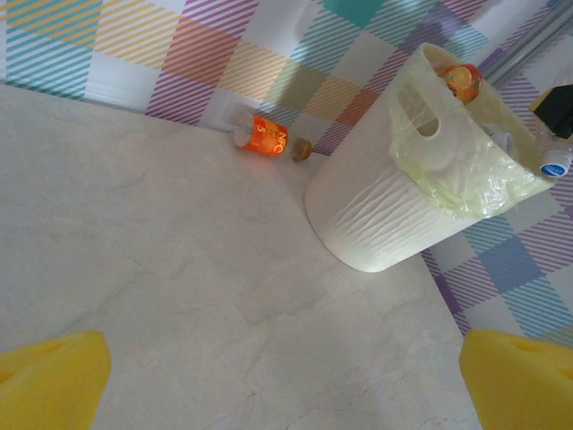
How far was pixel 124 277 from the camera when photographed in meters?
0.389

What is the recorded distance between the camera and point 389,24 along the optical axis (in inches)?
21.70

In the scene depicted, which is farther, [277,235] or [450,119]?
[277,235]

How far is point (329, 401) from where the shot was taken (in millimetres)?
440

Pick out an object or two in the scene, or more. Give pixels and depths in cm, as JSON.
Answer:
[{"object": "bin", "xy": [385, 215], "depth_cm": 50.9}]

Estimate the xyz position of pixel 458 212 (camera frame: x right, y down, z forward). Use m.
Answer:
(0.227, -0.004, 0.447)

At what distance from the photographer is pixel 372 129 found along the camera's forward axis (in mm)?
494

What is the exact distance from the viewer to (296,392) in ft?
1.387

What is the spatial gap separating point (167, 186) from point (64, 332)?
226 mm

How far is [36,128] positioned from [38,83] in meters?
0.076

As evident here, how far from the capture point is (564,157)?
0.451 m

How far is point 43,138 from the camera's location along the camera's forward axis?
0.429 metres

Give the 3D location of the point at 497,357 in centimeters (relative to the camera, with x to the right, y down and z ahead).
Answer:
(4.9, 3.2, 7.9)

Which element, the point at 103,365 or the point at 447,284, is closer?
the point at 103,365

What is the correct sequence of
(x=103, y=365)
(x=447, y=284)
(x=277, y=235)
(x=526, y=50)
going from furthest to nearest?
(x=447, y=284)
(x=526, y=50)
(x=277, y=235)
(x=103, y=365)

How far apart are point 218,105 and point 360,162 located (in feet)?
0.835

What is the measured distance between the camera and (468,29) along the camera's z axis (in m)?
0.608

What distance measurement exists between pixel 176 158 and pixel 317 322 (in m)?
0.320
